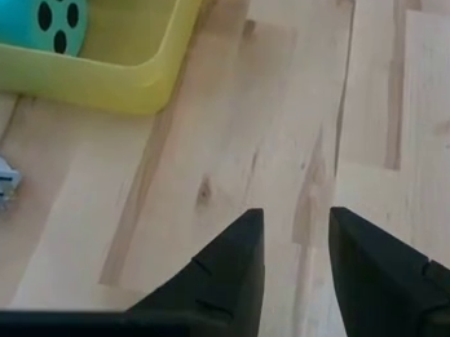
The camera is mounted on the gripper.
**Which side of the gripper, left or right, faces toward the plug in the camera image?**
left

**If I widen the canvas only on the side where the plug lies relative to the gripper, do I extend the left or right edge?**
left

